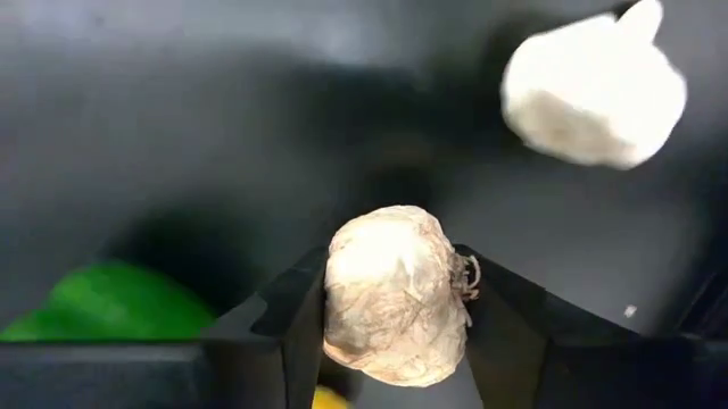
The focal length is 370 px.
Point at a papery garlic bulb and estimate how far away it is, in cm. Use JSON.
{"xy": [396, 292], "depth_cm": 7.9}
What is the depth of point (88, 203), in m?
0.152
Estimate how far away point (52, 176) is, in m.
0.148
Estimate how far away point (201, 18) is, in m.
0.106
